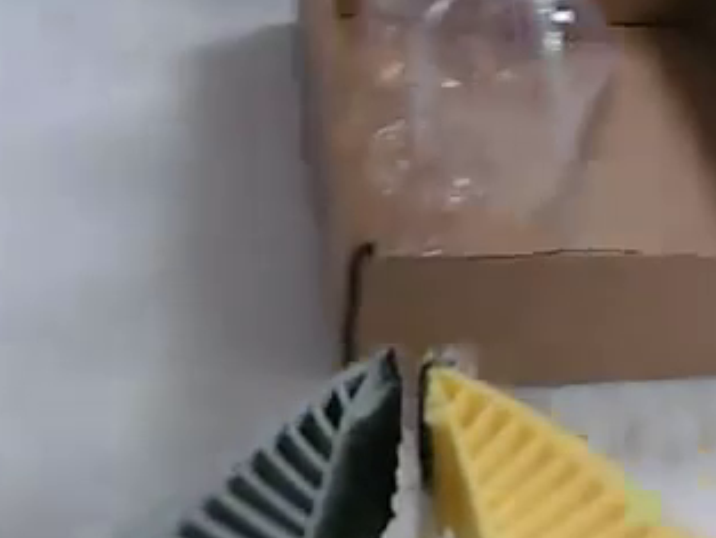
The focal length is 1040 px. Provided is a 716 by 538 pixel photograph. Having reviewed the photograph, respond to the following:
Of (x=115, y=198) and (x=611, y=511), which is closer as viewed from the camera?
(x=611, y=511)

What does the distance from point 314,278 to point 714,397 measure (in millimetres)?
117

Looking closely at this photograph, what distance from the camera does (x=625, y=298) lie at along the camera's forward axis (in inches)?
10.25

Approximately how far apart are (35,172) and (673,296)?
19.0cm

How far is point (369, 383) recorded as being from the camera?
0.416ft

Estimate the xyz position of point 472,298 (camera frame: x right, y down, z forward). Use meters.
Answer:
(0.028, 0.007, 0.254)

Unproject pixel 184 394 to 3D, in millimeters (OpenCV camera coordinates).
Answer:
(-44, 32, 278)

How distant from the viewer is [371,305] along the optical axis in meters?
0.251

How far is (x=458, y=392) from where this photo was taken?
12.8 cm

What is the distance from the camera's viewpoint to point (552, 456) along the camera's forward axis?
0.113 meters

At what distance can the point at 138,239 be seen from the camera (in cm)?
30.8

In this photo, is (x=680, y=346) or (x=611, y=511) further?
(x=680, y=346)

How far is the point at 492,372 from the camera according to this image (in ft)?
0.912

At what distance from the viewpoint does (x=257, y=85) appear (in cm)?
35.5

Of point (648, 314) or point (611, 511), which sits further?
point (648, 314)

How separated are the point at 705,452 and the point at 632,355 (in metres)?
0.031

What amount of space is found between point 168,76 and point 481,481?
269 millimetres

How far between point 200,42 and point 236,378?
0.462 feet

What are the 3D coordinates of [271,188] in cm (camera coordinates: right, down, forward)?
(-2.7, -2.5, 32.5)

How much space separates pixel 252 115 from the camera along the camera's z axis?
0.345 meters

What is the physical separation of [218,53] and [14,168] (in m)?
0.081
